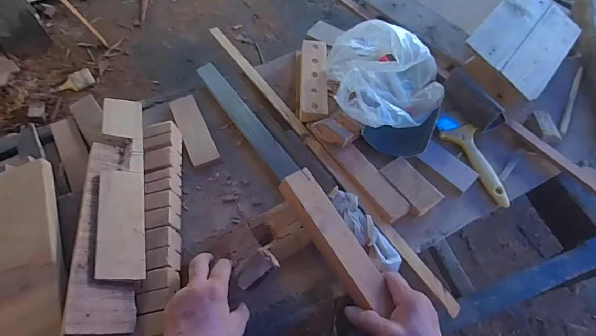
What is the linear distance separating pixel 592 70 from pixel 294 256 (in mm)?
628

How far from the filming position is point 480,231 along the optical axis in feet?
4.028

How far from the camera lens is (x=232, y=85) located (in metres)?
0.633

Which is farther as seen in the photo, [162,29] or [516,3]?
[162,29]

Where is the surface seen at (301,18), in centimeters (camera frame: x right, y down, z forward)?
(1.7, -74.5, 183.6)

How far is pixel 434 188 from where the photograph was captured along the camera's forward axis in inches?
20.92

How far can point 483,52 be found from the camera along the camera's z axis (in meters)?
0.587

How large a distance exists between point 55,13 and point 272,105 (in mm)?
1811

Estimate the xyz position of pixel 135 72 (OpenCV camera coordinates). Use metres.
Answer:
(-0.720, -0.421, 1.631)

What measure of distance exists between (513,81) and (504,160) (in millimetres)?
128

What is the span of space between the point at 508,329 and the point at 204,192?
3.388 feet

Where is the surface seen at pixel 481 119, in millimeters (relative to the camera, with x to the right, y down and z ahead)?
(290, -77, 584)

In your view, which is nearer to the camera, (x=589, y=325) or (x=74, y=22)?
(x=589, y=325)

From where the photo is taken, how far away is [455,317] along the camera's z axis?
46.2cm

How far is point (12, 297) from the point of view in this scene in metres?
0.409

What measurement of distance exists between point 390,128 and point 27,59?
1.775 m

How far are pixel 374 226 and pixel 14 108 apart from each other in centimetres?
167.8

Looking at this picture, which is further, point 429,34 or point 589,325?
point 589,325

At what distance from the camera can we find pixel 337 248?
1.465ft

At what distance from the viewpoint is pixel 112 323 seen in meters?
0.397

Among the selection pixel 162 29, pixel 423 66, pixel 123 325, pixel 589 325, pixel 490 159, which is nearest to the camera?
pixel 123 325

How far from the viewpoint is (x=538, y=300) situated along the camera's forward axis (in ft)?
3.671

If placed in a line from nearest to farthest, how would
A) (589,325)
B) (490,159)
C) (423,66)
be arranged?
(490,159), (423,66), (589,325)
